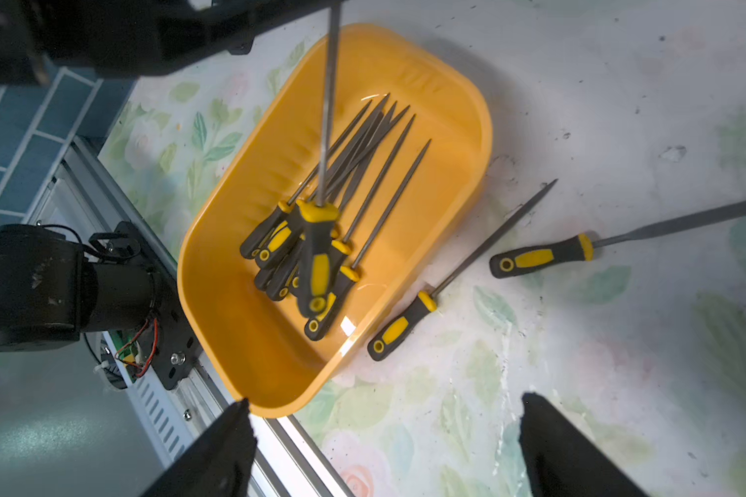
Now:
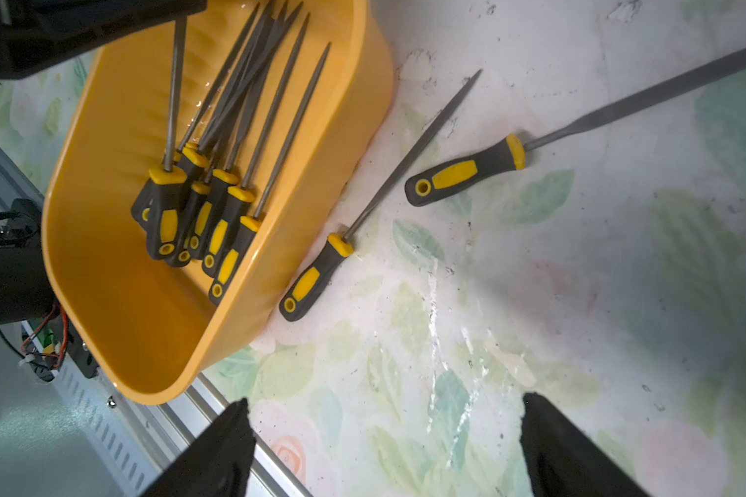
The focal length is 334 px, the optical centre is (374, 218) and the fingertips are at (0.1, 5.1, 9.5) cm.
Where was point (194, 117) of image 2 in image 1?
[303, 181]
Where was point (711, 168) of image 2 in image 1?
[742, 281]
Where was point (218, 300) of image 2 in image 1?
[316, 334]
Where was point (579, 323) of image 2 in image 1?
[633, 392]
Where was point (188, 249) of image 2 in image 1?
[289, 287]
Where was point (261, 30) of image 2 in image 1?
[374, 120]
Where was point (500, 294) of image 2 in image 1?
[566, 360]
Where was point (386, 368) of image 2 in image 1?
[458, 413]
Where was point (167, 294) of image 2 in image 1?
[255, 322]
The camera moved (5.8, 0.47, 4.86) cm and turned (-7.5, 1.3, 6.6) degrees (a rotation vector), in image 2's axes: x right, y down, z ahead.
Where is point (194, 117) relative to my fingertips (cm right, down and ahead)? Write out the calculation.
In image 1: (303, 181)
Lens distortion: small
With the camera's turn undone = (303, 181) rotated by (7.5, -1.3, -6.6) degrees = (287, 145)
Shift in x = 287 - 194 = 93 px
Pixels from centre = 287 - 374 = -87 px
Depth = (focal length · move right - pixels from centre · move ahead) / shift = (334 · 5.8 - (-87) · 4.86) / 93 = (1937.2 - (-422.82)) / 93 = 2360.02 / 93 = 25.4 cm
Right of the camera ≈ -13.8 cm
Down from the camera ≈ -7.2 cm
From the fingertips = (right, down, depth) - fingertips = (-13.8, -7.2, 25.4) - (0.1, 5.1, 9.5) = (-13.9, -12.3, 15.9) cm
Between the fingers? no
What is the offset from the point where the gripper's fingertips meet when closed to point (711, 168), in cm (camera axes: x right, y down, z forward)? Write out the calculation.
In image 1: (742, 281)
Lens distortion: small, but non-square pixels can throw off triangulation
Depth ≈ 14.2 cm
Right of the camera = (x - centre x) · depth / focal length = (711 - 374) · 14.2 / 334 = 14.3 cm
Down from the camera = (y - centre y) · depth / focal length = (168 - 218) · 14.2 / 334 = -2.1 cm
From the fingertips = (right, down, depth) - fingertips = (14.3, -2.1, 14.2) - (0.1, 5.1, 9.5) = (14.2, -7.2, 4.7) cm
Between the fingers? no
